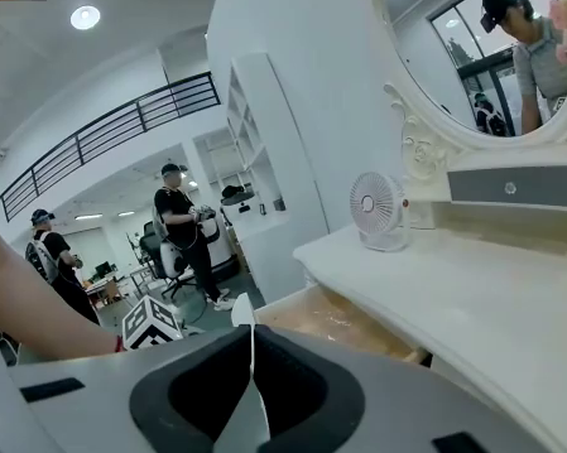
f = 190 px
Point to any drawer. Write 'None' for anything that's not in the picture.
(x=344, y=318)

